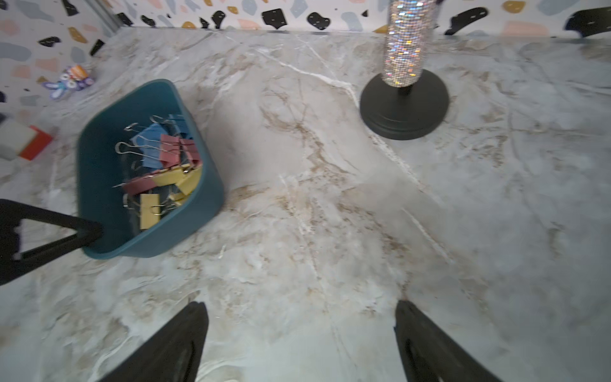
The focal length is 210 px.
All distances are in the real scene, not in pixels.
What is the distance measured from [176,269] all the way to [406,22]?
1.117 ft

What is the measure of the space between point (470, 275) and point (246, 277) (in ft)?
0.756

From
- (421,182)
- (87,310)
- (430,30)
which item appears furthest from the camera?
(87,310)

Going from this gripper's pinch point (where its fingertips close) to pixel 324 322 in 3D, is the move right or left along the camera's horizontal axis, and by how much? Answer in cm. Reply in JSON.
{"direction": "right", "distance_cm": 2.3}

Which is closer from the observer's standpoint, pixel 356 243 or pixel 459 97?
pixel 356 243

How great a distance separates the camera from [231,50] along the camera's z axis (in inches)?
17.51

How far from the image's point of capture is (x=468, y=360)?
0.207 ft

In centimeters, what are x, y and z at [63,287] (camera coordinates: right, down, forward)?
(-32.9, 12.6, 29.5)

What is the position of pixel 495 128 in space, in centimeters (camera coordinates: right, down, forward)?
(23.6, -6.9, 25.9)

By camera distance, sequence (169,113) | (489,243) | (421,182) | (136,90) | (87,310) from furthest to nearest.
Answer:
(169,113) → (136,90) → (87,310) → (421,182) → (489,243)

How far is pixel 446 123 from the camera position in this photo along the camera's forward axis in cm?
27.5

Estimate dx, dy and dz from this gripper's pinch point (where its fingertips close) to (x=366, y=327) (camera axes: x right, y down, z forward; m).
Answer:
(0.062, 0.073, 0.110)

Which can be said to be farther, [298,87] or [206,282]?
[298,87]

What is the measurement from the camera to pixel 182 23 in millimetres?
556

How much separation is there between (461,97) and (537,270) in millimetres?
205

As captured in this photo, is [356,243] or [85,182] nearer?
[356,243]

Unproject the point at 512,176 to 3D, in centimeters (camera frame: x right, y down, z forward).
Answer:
(23.0, -1.3, 23.3)

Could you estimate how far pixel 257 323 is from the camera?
0.743 ft

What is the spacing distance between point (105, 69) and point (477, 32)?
2.581 feet

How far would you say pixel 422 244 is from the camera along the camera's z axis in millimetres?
224

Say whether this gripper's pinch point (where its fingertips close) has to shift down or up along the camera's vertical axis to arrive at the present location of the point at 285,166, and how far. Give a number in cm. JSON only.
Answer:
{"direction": "up", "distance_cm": 8.0}

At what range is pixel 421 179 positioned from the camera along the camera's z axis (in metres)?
0.253

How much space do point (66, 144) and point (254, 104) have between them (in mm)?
401

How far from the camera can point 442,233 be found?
0.738 feet

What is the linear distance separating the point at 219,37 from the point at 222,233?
0.428m

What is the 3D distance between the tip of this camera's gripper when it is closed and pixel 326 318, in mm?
141

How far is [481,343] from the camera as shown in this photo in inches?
7.25
